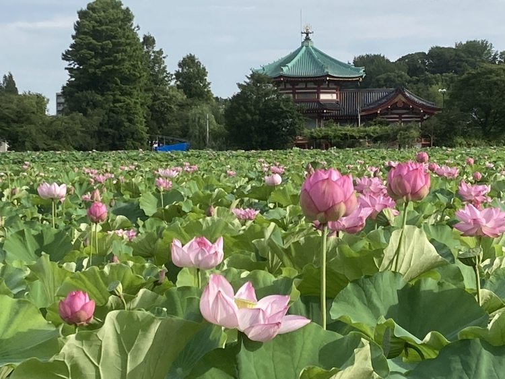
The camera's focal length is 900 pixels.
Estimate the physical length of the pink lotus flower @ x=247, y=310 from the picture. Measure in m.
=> 0.26 meters
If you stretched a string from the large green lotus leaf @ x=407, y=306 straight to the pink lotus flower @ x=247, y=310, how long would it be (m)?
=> 0.40 meters
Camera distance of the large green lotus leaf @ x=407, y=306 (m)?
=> 2.23 meters
